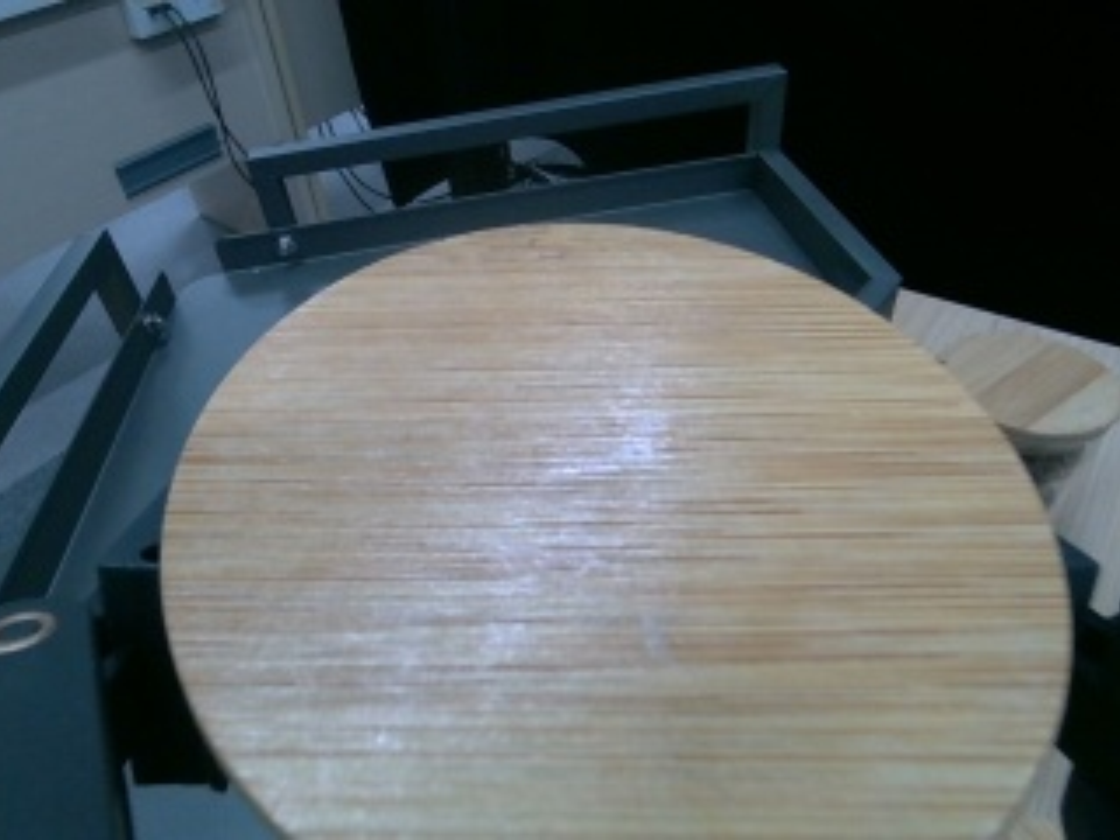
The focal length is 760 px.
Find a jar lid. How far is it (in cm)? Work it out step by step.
Pixel: (1044, 390)
Opposite edges: (1003, 338), (1089, 440)
Span in pixels = √((1089 - 1003)² + (440 - 338)²) = 133 px
True span ≈ 5.4 cm
Distance from the camera = focal length × true span / span in pixels = 760 × 5.4 / 133 = 30.9 cm
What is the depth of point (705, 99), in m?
0.359
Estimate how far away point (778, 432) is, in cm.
7.4
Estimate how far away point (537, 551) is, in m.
0.067
